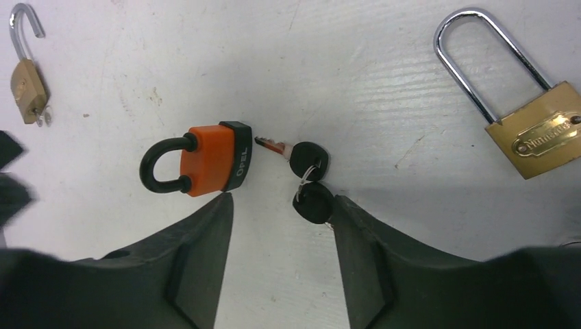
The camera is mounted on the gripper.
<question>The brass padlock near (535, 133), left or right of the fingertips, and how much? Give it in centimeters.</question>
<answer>Approximately 9.8 centimeters to the right.</answer>
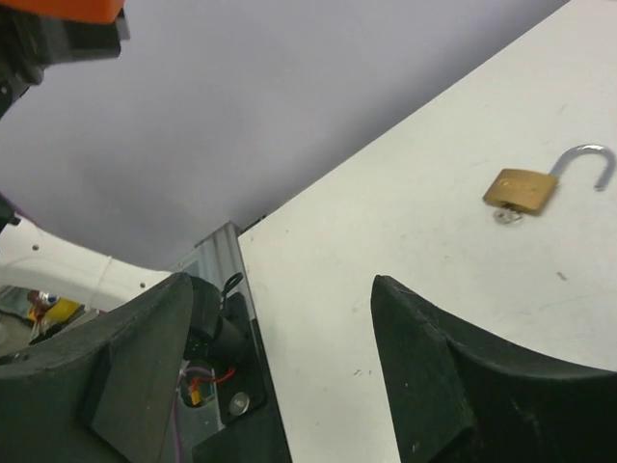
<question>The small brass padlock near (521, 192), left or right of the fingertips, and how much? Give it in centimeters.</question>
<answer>Approximately 27.7 centimeters to the right.</answer>
